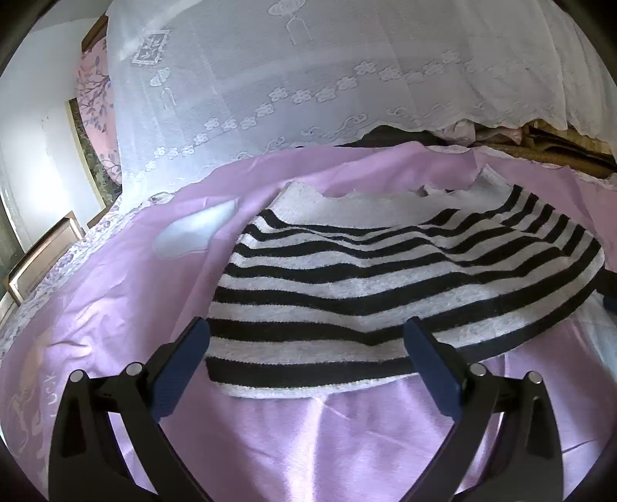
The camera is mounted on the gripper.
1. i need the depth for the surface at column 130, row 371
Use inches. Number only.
2.4
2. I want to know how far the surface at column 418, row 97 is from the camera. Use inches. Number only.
16.5
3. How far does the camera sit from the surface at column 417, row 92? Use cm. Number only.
41.3
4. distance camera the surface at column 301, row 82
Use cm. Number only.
47.2
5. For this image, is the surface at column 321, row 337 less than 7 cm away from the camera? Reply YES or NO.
NO
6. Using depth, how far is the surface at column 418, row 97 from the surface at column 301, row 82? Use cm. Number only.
28.5
